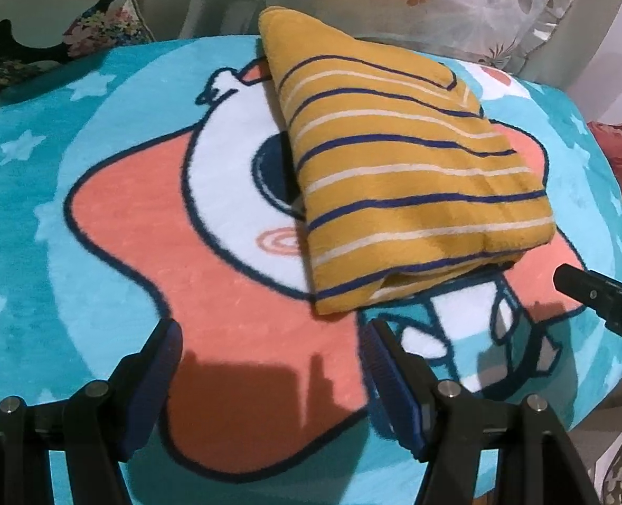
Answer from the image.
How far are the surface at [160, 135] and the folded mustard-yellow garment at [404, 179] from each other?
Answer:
192 millimetres
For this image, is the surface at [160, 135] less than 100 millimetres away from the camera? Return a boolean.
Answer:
false
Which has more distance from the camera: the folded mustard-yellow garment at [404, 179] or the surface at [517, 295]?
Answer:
the surface at [517, 295]
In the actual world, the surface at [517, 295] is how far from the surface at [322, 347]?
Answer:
188 millimetres
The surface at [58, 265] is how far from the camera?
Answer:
182 millimetres
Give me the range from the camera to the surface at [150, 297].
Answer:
191 millimetres
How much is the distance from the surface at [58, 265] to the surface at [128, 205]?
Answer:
71 millimetres
